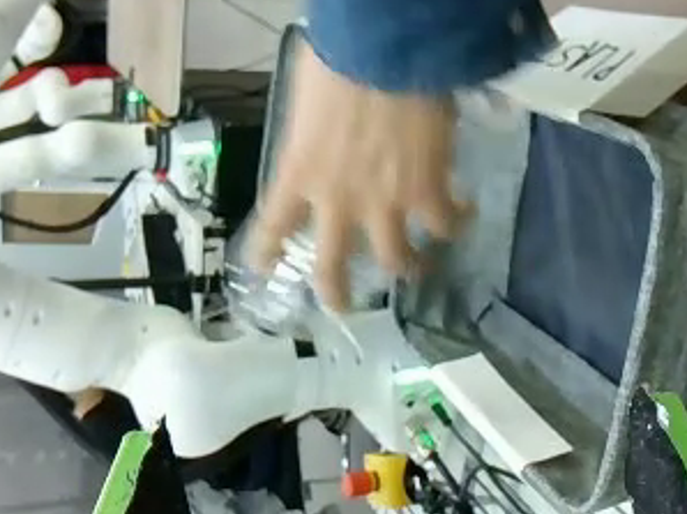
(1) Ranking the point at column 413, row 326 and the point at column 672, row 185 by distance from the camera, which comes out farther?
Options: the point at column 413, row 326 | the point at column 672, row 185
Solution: the point at column 413, row 326
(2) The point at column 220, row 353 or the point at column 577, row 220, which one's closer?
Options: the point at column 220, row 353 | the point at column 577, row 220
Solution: the point at column 577, row 220
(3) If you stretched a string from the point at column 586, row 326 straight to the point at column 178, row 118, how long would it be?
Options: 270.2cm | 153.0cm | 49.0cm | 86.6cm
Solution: 153.0cm
